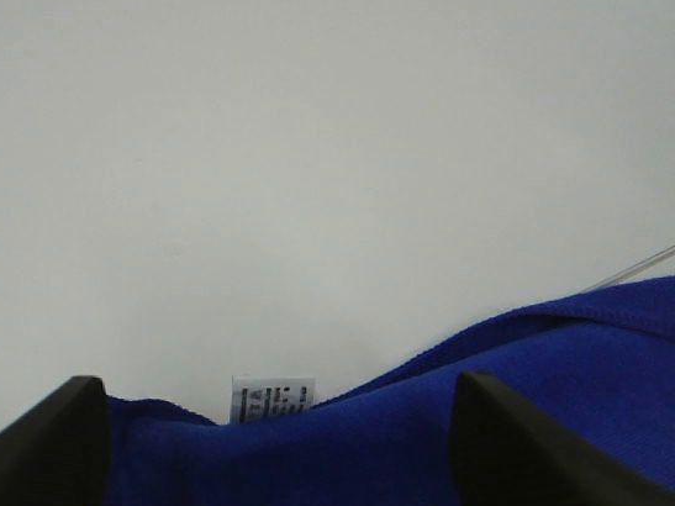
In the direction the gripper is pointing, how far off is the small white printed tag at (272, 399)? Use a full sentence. Depth-wise, along the approach, the small white printed tag at (272, 399) lies in front of the fingers by 8.2cm.
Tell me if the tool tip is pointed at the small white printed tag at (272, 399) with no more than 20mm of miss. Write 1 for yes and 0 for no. 0
